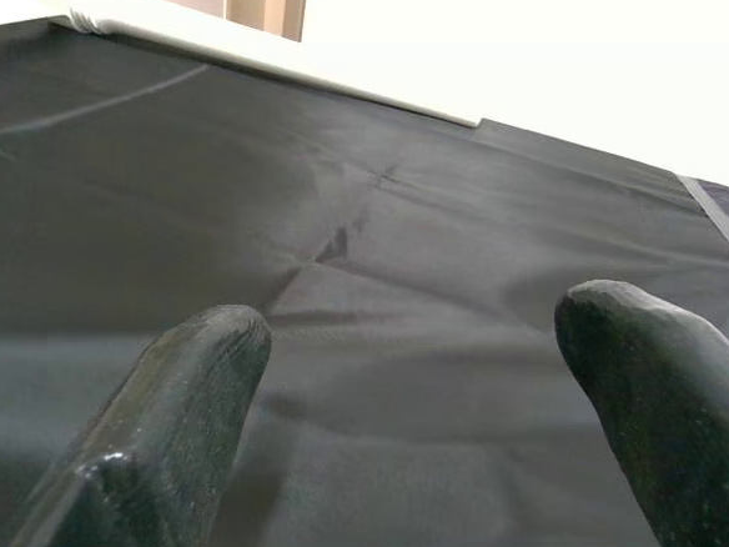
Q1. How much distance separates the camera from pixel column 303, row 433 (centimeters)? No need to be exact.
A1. ~16 centimeters

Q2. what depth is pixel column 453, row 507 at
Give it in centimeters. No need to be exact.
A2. ~15 centimeters

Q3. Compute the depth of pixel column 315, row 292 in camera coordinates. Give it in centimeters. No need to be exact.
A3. ~22 centimeters

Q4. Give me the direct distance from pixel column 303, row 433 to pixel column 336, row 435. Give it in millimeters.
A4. ~11 millimeters

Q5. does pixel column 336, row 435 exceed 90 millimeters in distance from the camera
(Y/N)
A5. Y

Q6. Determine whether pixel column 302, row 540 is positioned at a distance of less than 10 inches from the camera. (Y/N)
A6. Y

